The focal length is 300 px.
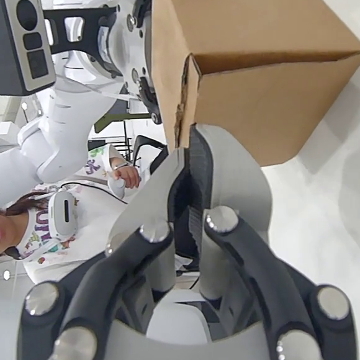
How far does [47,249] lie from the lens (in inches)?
37.74

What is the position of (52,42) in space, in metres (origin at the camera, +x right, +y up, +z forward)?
(-0.102, 0.109, 0.228)

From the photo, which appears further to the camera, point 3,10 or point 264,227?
point 3,10

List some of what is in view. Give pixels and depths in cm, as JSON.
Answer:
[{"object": "carton", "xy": [258, 35], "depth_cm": 11.0}]

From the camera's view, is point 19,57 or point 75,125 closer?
point 19,57

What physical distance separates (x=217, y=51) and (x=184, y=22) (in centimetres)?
2.1

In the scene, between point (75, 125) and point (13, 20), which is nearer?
point (13, 20)

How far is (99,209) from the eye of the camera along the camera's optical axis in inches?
39.78

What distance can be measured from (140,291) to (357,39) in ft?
0.418

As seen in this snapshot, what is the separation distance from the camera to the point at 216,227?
8.5 centimetres

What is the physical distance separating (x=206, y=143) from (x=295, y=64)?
0.158ft

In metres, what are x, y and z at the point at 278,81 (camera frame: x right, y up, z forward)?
(0.040, 0.041, 0.115)

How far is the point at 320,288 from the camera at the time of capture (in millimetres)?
72

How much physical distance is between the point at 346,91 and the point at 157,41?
0.100 meters

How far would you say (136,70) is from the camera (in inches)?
8.69

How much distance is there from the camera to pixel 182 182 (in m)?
0.113

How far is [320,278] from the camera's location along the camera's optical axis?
17.5cm

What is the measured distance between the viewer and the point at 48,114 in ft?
1.354
